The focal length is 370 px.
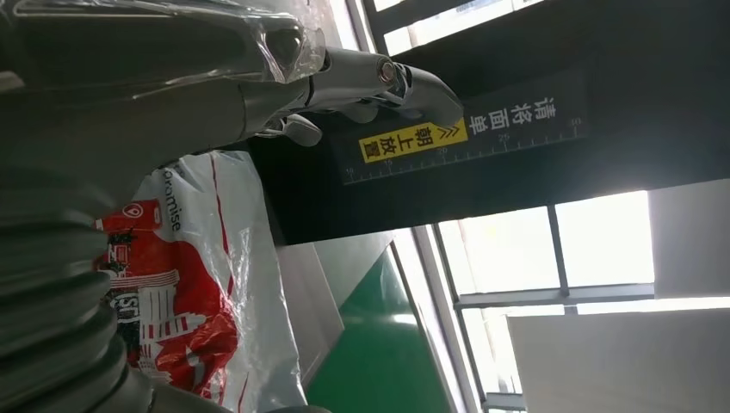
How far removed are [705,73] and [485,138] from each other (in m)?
0.121

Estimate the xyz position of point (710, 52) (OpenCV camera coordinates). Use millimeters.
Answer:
(189, -83, 202)

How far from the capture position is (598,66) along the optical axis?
0.726 feet

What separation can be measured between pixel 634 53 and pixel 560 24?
4.4cm

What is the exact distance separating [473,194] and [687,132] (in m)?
0.129

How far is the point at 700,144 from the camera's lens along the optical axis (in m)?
0.216

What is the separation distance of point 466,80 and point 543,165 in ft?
0.255

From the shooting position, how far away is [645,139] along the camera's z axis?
0.225 m

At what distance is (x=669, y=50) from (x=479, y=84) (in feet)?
0.339

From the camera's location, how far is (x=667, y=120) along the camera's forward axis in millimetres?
218

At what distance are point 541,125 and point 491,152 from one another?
0.036 metres

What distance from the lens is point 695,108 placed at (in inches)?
8.36

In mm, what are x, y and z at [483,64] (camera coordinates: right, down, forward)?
(78, -91, 244)

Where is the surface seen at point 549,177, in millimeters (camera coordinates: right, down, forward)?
(125, -18, 251)

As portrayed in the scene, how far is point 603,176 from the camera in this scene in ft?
0.784

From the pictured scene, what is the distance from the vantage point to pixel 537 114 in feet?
0.790

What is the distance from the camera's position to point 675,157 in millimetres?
222

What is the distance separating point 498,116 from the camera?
9.84 inches
